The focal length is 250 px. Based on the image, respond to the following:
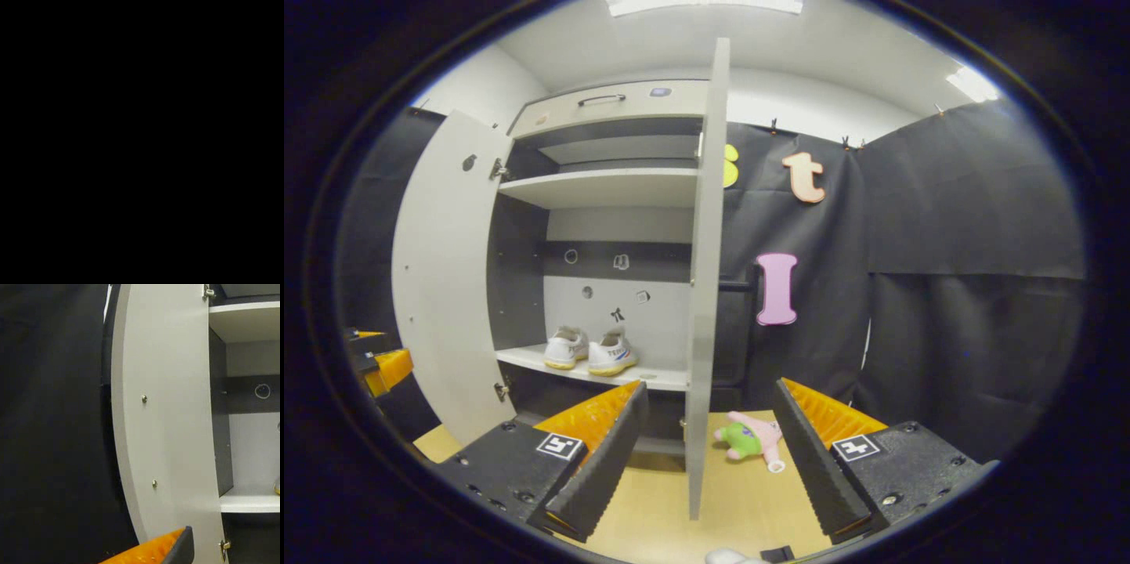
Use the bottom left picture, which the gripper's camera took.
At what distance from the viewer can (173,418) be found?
0.321 meters

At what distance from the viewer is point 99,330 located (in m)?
1.049

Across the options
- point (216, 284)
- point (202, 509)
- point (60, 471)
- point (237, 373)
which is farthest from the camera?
point (60, 471)

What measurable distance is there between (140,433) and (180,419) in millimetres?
102

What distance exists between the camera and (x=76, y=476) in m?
0.966

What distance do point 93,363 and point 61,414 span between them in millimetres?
275

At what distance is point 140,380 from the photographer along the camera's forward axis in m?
0.256

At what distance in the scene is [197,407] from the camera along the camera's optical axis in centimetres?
39.0

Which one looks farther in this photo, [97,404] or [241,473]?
[97,404]

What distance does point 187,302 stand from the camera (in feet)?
1.150

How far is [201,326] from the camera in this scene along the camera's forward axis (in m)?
0.407

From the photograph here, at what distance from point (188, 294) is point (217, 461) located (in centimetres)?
39.4

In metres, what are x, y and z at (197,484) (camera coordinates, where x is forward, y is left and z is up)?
(0.371, -0.085, -0.109)

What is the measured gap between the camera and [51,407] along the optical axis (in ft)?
3.036

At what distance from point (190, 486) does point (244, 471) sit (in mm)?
361

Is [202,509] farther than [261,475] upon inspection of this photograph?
No

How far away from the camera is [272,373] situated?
1.905 feet

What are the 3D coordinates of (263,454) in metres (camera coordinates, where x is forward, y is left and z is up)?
(0.605, -0.331, -0.097)

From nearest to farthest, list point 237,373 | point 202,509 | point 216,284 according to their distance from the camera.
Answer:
point 202,509 < point 216,284 < point 237,373

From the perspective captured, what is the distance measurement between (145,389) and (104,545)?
0.978 meters

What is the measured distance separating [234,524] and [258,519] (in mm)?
76

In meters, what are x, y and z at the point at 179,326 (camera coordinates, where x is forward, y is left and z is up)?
(0.330, -0.045, 0.157)

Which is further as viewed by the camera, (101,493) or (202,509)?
(101,493)
